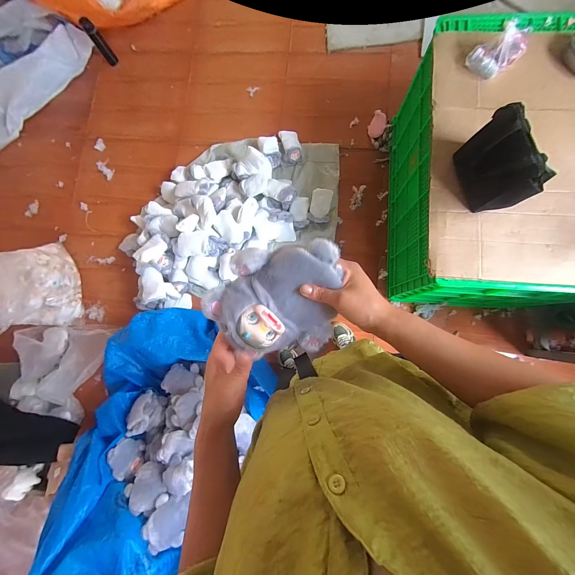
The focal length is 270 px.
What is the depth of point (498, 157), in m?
0.702
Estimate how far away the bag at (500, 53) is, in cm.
85.9
